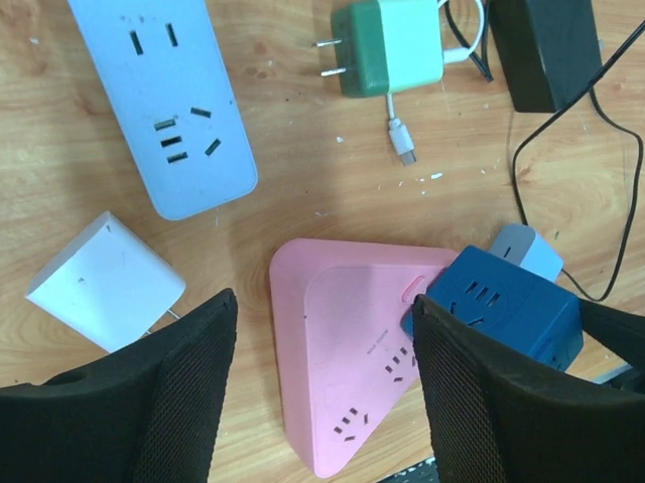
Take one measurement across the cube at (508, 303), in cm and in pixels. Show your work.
Real size ≈ 7.6 cm
Opposite edges: (442, 270), (582, 341)
Apparent size = √((582 - 442)² + (341 - 270)²) = 157 px
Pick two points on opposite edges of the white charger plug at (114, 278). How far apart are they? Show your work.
Real size ≈ 4.2 cm
Opposite edges: (71, 327), (146, 244)
Apparent size = √((146 - 71)² + (327 - 244)²) = 112 px
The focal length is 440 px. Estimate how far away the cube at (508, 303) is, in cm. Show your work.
Distance from the camera = focal length · real size / apparent size = 440 · 7.6 / 157 = 21.3 cm
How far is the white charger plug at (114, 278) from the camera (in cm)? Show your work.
Distance from the camera = focal length · real size / apparent size = 440 · 4.2 / 112 = 16.5 cm
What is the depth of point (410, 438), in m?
0.309
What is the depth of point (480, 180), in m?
0.278
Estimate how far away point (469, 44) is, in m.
0.248
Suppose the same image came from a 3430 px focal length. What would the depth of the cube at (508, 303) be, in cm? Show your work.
Distance from the camera = focal length · real size / apparent size = 3430 · 7.6 / 157 = 166.0 cm
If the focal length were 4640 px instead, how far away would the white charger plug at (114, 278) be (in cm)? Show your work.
Distance from the camera = focal length · real size / apparent size = 4640 · 4.2 / 112 = 174.0 cm
